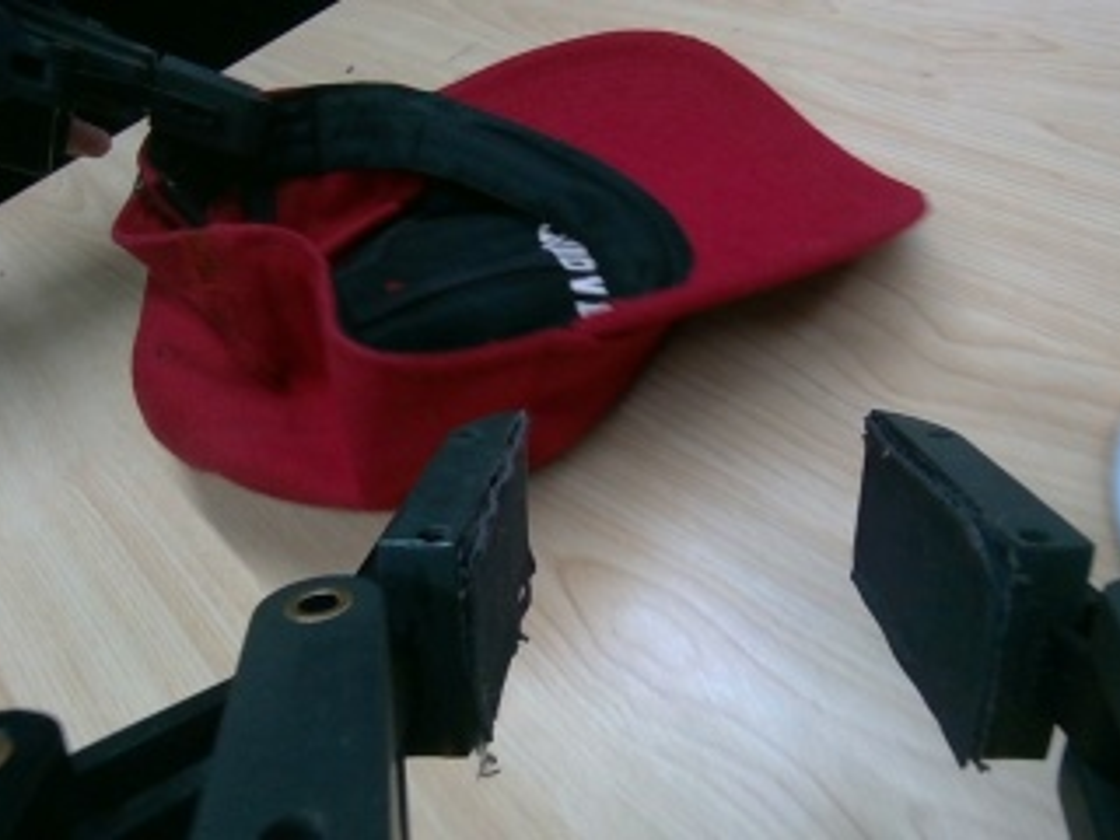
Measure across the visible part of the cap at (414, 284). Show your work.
True span ≈ 25.8 cm
Edges: (139, 335), (917, 193)
Span in pixels = √((917 - 139)² + (335 - 193)²) = 791 px
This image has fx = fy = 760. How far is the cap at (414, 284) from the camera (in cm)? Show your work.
Distance = focal length · true span / span in pixels = 760 · 25.8 / 791 = 24.8 cm
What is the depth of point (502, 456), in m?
0.091
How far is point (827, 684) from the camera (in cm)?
16.7
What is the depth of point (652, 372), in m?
0.234
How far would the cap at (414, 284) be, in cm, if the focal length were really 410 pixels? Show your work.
Distance = focal length · true span / span in pixels = 410 · 25.8 / 791 = 13.4 cm
